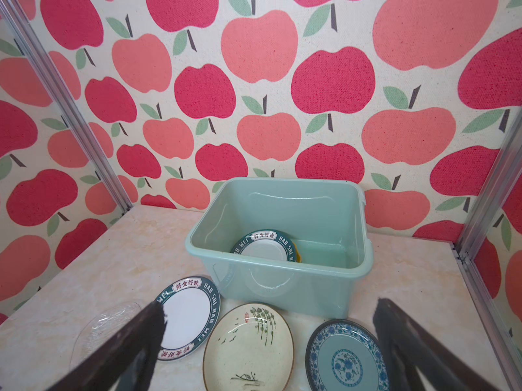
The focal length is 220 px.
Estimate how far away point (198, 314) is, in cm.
51.7
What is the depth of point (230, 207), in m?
0.619
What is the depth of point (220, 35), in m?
0.519
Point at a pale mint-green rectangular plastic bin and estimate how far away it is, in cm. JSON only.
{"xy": [312, 209], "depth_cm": 59.7}
